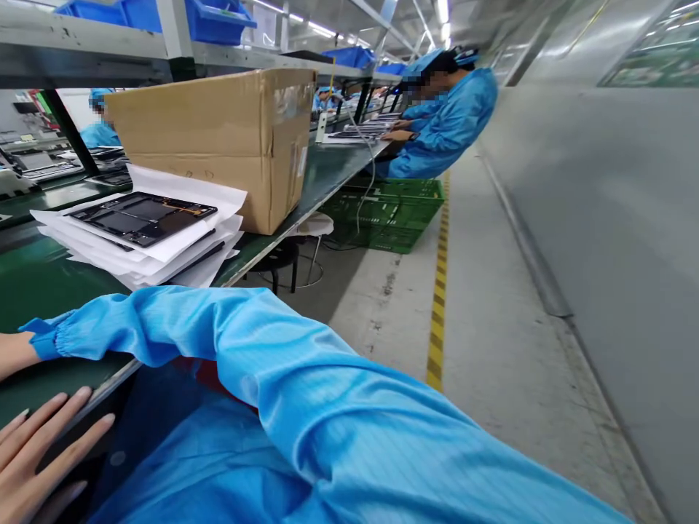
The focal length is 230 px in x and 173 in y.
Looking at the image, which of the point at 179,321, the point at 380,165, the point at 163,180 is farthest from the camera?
the point at 380,165

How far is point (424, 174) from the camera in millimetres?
1884

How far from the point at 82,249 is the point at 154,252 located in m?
0.14

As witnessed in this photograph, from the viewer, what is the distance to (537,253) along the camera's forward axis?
2110mm

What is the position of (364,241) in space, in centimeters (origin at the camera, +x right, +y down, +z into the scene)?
(8.5, -17.8, 172.2)

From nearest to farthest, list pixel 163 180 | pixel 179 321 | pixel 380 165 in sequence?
pixel 179 321 < pixel 163 180 < pixel 380 165

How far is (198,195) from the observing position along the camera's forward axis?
350 mm

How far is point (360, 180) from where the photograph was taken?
175.6cm

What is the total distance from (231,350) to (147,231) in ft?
0.82

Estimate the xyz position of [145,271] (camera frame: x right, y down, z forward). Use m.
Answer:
(-0.238, 0.018, 0.220)

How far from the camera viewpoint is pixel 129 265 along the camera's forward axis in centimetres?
21.4

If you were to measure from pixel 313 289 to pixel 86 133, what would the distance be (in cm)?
188.6

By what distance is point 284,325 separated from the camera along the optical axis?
20.9cm

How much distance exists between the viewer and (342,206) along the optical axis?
1545mm

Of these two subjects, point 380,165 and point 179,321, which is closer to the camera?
point 179,321

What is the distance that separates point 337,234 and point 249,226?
125.4cm

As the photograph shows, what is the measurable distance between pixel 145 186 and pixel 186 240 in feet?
0.88

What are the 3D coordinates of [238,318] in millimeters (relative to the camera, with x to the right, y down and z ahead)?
(-93, 72, 201)

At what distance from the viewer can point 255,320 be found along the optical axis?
0.663ft

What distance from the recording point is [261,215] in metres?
0.42

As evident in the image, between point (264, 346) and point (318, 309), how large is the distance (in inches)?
42.67

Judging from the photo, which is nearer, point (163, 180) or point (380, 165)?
point (163, 180)
